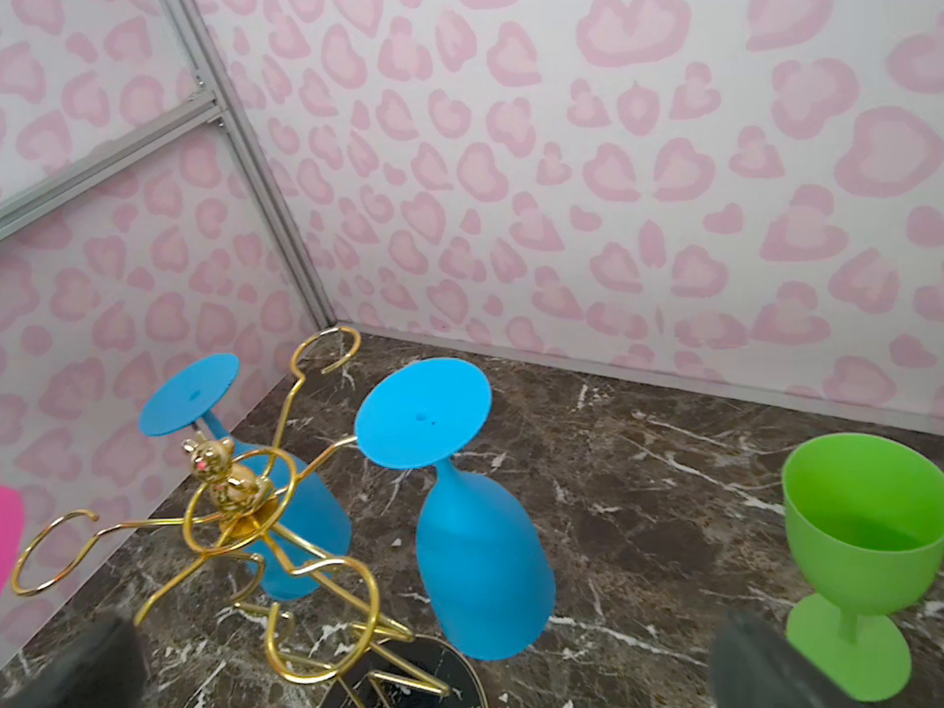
Query: If the thin blue disc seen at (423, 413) is to end up where the green cup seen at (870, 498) is now, must it go right or left in the camera view?
Result: right
Query: From the wrist camera's view, on which side of the gripper, left or right, could another object sit without sharing the green cup's side?
Result: left
